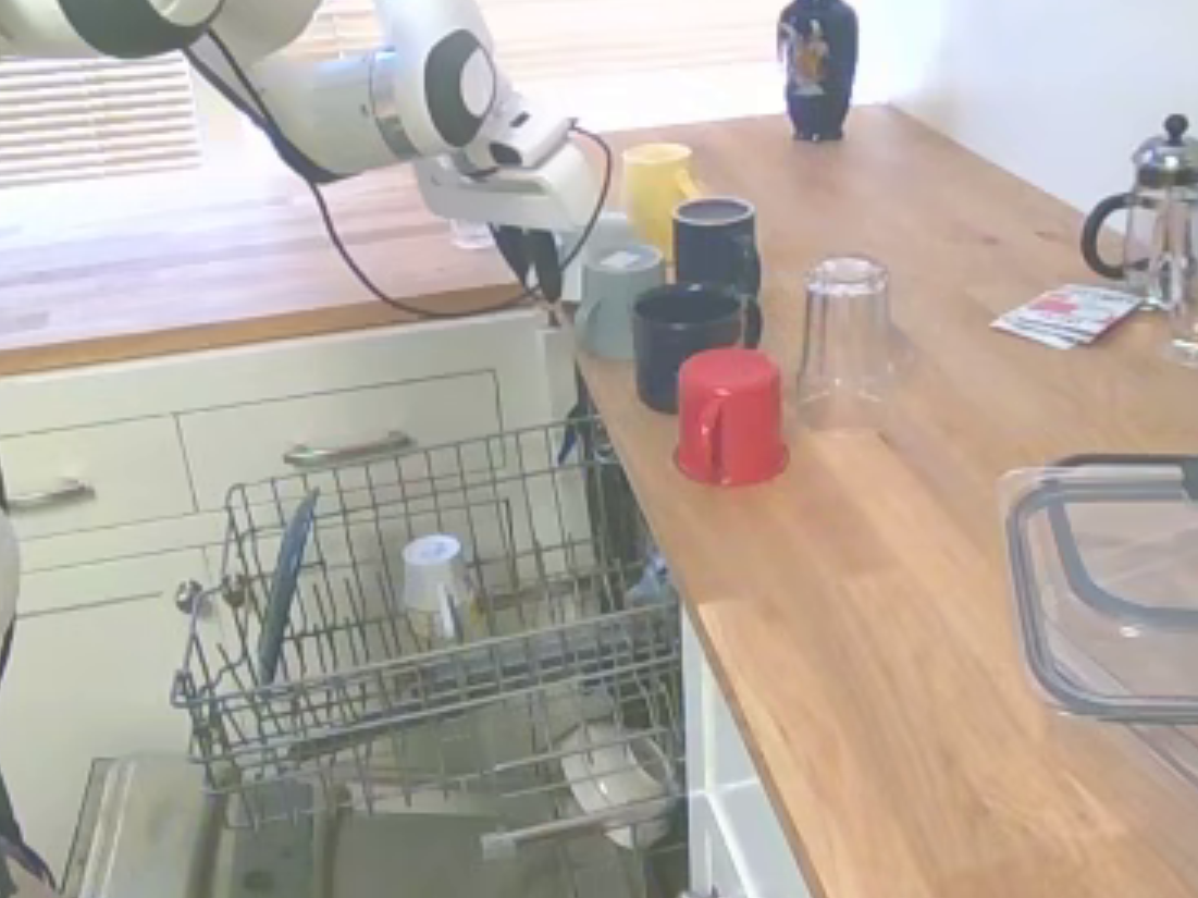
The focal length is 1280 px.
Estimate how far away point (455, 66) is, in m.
1.012
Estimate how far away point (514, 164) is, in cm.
111.1
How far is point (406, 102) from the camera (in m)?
1.002
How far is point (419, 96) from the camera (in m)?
0.999
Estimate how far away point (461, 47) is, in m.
1.029
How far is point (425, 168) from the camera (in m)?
1.215
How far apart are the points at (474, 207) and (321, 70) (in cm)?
22.2
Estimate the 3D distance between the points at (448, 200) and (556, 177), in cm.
15.8
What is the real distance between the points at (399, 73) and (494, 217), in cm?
22.8
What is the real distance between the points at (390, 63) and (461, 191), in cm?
21.4
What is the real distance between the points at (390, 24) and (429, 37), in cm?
3.8
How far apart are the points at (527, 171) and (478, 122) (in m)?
0.092
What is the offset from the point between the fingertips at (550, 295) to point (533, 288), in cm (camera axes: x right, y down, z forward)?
-1.5, -0.6, -1.1
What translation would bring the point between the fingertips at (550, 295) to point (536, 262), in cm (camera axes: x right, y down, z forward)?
-1.0, -3.0, -4.3
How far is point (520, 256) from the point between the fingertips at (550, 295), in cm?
5.5
